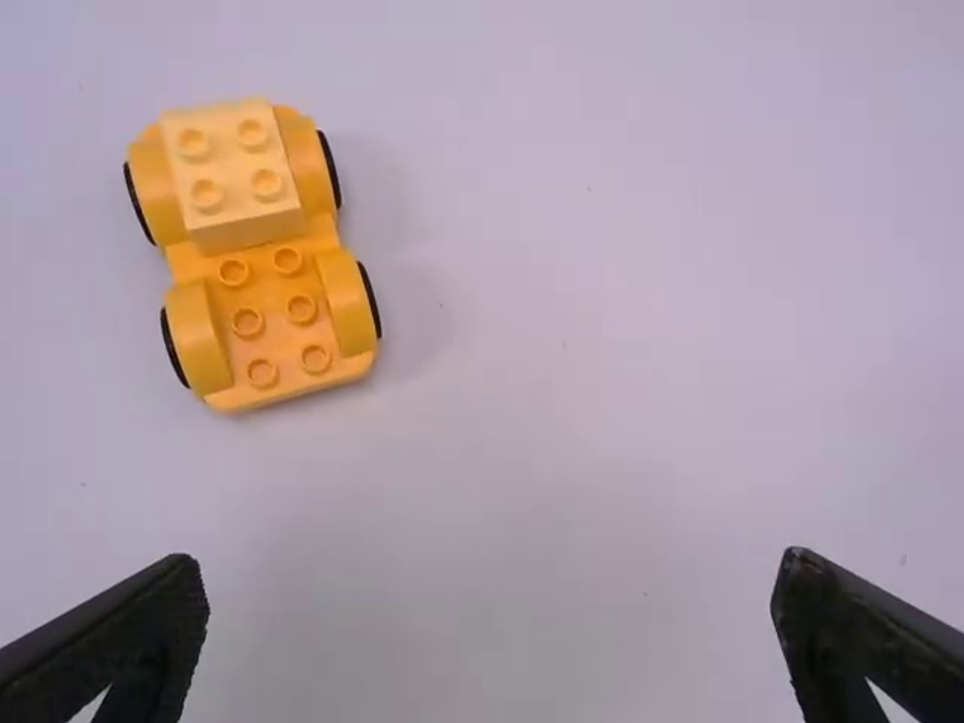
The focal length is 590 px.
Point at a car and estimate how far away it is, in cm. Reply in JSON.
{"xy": [273, 323], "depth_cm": 17.7}
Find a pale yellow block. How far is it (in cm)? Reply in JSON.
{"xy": [231, 169], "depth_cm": 16.5}
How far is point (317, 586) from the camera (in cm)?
18.4
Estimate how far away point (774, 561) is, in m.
0.220
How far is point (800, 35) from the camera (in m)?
0.281
